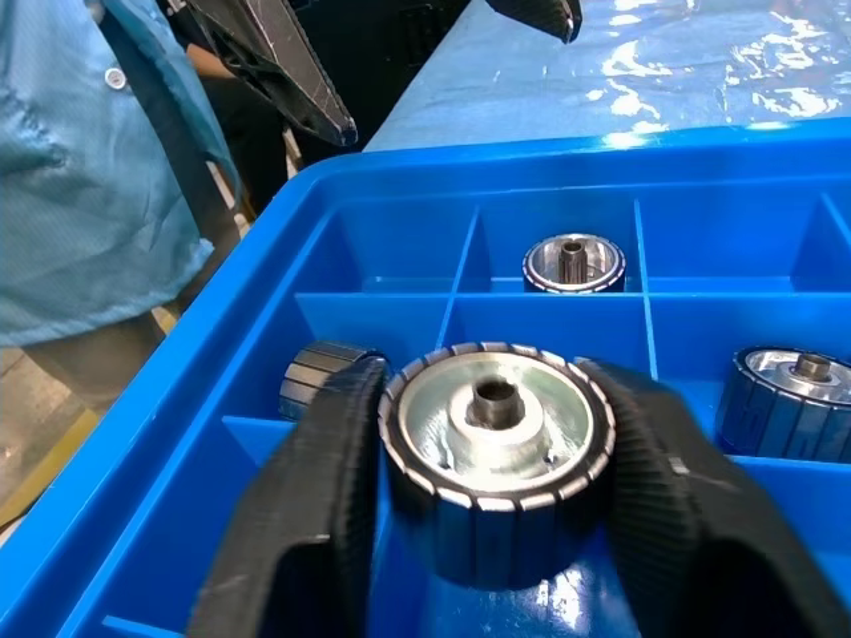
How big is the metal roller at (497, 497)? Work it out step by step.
True size ≈ 3.8 cm
Edge pixels: (497, 343), (497, 588)
Apparent size = 588 - 343 = 245 px
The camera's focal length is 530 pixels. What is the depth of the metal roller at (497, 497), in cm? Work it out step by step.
Distance = focal length * true size / apparent size = 530 * 3.8 / 245 = 8.2 cm
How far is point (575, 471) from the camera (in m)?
0.071
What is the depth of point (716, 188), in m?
0.160
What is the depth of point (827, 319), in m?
0.132
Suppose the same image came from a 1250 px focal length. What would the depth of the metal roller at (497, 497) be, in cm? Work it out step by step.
Distance = focal length * true size / apparent size = 1250 * 3.8 / 245 = 19.4 cm
